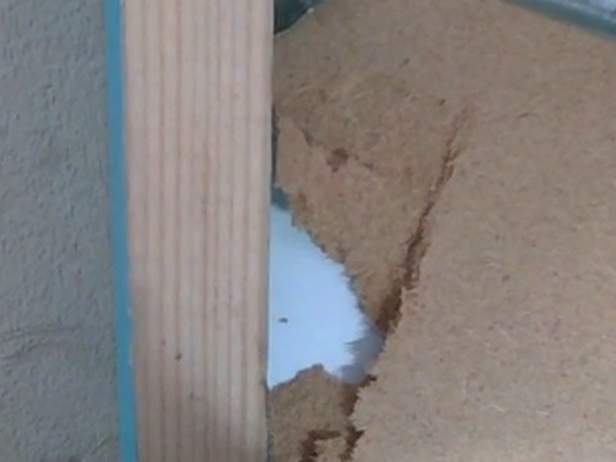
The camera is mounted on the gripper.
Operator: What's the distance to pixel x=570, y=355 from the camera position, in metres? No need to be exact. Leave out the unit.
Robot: 0.10
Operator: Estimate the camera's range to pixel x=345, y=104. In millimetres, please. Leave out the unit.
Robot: 88
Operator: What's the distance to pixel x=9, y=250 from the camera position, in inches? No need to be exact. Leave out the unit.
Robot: 3
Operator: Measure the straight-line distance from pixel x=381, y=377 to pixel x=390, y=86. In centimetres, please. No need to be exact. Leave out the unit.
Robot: 3
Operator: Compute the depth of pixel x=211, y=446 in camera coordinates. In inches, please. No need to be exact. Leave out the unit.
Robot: 3
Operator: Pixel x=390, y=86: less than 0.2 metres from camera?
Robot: yes
